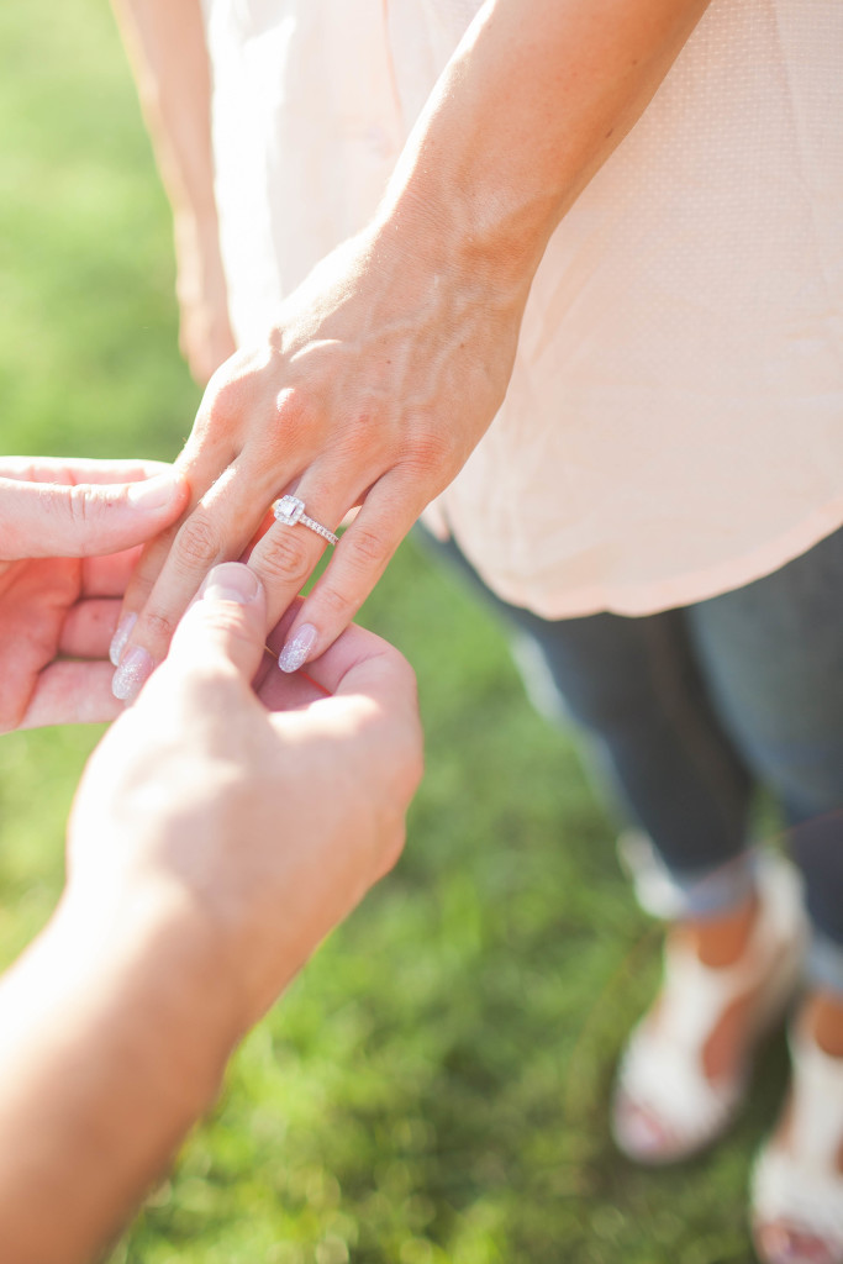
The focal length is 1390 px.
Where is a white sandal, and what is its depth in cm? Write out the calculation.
Location: (688, 1022)
Edges: (632, 1157), (796, 874)
Apparent span = √((796 - 632)² + (1157 - 874)²) = 327 px
Physical span ≈ 20.0 cm
Depth = focal length × physical span / apparent span = 1390 × 20.0 / 327 = 85.0 cm
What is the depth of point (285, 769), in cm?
45.5
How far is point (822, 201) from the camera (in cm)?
51.7
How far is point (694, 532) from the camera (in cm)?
59.7
